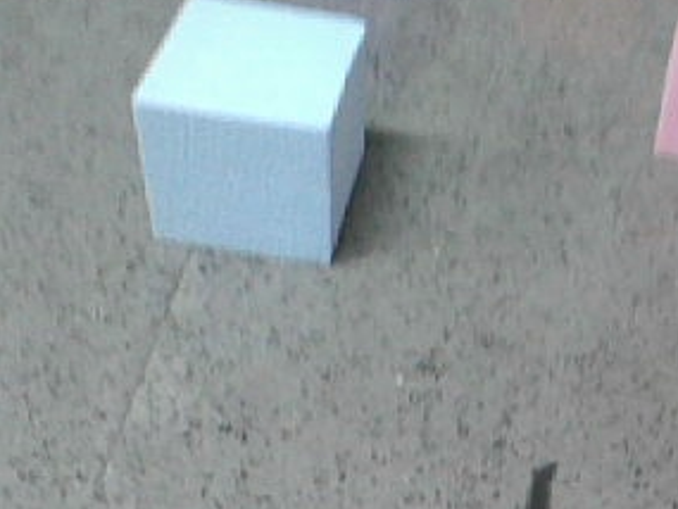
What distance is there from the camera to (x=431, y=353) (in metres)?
0.368

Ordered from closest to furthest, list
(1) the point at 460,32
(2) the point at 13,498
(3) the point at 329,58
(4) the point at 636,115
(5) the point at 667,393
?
1. (2) the point at 13,498
2. (5) the point at 667,393
3. (3) the point at 329,58
4. (4) the point at 636,115
5. (1) the point at 460,32

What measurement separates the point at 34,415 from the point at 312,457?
0.268 ft

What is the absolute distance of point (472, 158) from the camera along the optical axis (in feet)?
1.432

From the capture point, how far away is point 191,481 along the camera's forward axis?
33.5 centimetres

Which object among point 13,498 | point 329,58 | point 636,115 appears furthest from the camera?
point 636,115

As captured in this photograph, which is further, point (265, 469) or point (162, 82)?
point (162, 82)

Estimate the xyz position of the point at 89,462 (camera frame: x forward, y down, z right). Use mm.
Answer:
(340, 59, -70)

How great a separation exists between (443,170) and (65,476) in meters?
0.176

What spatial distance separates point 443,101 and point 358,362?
0.138 meters

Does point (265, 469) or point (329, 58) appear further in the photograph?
point (329, 58)

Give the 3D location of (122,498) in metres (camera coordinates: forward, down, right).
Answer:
(0.331, 0.068, -0.059)

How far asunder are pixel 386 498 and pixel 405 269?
9.2 cm

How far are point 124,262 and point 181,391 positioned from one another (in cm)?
5.9

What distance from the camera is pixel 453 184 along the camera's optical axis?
1.396 feet

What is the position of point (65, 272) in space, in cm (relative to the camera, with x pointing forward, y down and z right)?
(39.4, 0.6, -8.7)

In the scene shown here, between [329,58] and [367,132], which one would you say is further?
[367,132]

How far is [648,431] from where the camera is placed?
34.5cm

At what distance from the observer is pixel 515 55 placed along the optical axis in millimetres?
483

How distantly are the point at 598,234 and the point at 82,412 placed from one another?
0.599ft

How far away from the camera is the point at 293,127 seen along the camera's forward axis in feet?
1.175

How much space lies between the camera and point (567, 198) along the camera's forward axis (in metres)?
0.420

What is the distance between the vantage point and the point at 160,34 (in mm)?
488
